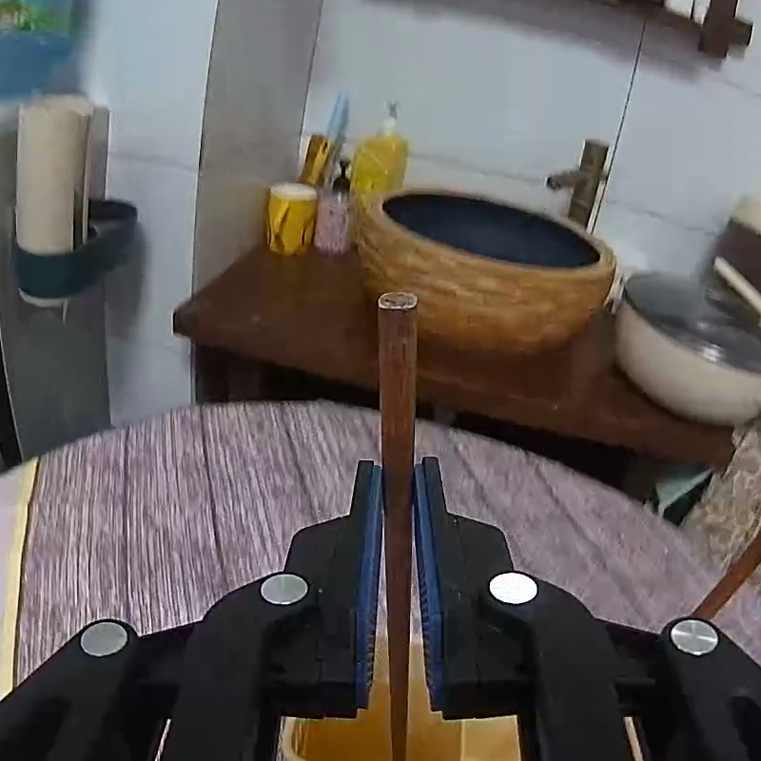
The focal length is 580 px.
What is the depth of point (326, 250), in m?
1.023
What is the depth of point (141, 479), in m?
0.463
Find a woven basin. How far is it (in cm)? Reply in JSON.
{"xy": [499, 276], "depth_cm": 68.8}
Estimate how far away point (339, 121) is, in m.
1.020
